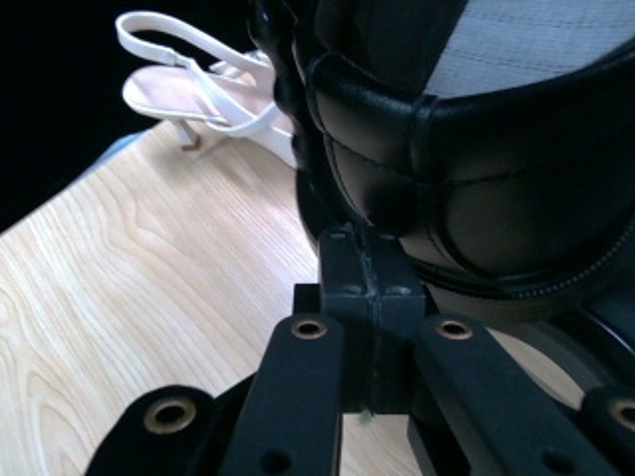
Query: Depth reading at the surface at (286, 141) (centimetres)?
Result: 31.3 cm.
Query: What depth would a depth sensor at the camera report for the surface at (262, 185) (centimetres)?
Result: Somewhere near 34.1 cm.
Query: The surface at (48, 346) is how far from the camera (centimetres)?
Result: I'd estimate 30.2 cm.
